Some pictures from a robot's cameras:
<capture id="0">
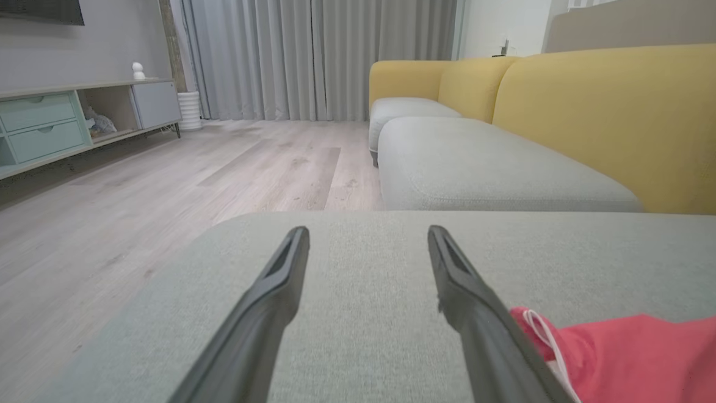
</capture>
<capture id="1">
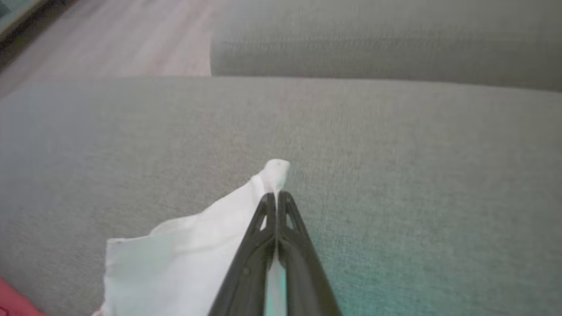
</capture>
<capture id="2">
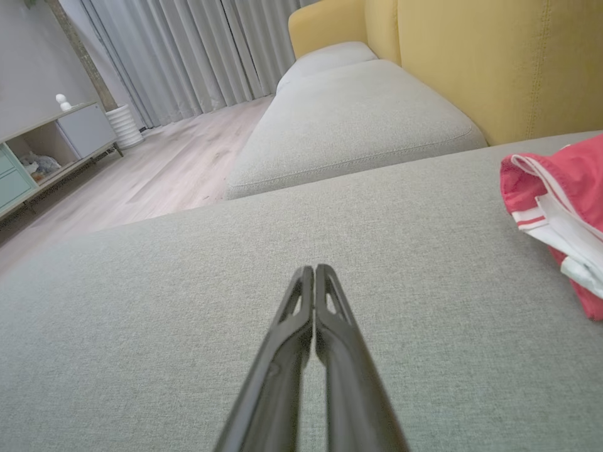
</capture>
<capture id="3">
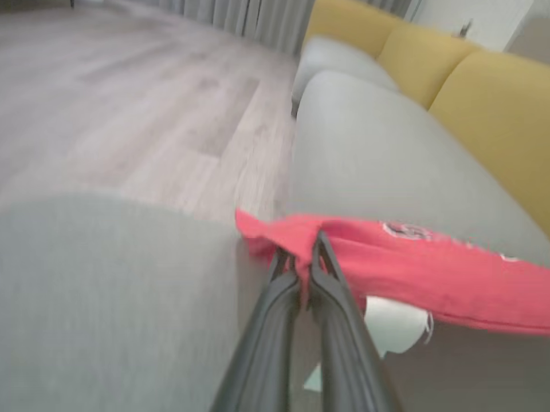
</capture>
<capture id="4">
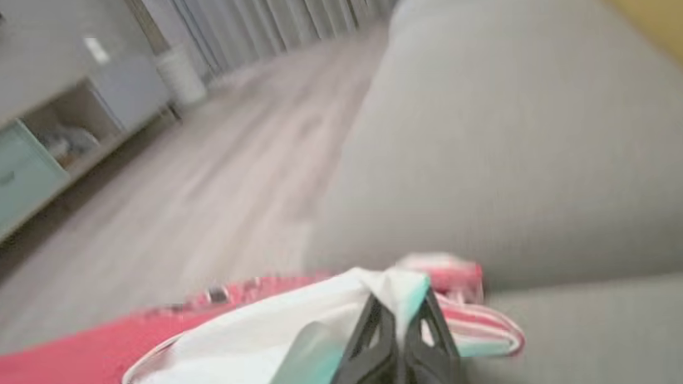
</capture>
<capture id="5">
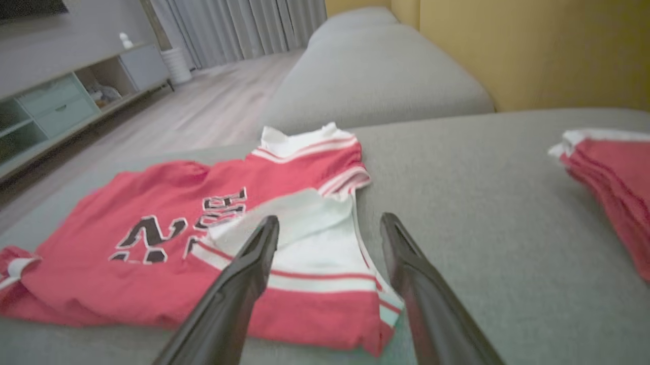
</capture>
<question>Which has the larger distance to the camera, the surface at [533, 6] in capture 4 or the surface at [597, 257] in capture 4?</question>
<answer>The surface at [533, 6] in capture 4 sits farther back.</answer>
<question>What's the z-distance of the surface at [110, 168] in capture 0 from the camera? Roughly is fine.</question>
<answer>Depth: 6 feet.</answer>
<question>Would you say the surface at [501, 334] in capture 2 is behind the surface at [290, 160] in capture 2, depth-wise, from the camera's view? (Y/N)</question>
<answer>N</answer>
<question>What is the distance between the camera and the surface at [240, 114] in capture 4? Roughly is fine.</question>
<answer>I'd say 9 feet.</answer>
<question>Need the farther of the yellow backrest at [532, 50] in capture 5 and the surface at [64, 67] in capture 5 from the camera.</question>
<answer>The surface at [64, 67] in capture 5 lies farther out.</answer>
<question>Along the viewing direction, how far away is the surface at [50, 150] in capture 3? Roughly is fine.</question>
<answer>Approximately 3 feet.</answer>
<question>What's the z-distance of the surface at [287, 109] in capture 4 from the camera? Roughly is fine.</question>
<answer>Roughly 8 feet from the viewpoint.</answer>
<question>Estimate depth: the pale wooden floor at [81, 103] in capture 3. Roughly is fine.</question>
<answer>4 feet or so.</answer>
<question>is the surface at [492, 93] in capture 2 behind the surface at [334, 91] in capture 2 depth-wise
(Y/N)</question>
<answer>N</answer>
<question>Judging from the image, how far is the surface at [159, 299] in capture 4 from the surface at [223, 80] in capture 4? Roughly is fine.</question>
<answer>Straight line: 9 feet.</answer>
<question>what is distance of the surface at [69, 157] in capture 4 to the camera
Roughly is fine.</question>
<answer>That's 8 feet.</answer>
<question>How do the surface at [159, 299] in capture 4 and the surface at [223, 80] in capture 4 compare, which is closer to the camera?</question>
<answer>Going with the surface at [159, 299] in capture 4.</answer>
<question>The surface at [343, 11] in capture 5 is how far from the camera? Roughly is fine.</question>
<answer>8 feet or so.</answer>
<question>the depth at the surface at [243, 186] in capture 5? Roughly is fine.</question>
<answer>The surface at [243, 186] in capture 5 sits about 1 foot away.</answer>
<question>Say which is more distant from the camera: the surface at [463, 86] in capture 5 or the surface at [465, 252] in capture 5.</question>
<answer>Looks like the surface at [463, 86] in capture 5.</answer>
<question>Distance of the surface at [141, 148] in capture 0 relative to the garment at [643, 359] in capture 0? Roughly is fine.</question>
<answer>Roughly 10 feet in a straight line.</answer>
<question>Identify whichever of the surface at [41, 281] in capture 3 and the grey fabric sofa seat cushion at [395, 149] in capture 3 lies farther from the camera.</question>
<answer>The grey fabric sofa seat cushion at [395, 149] in capture 3 is the more distant one.</answer>
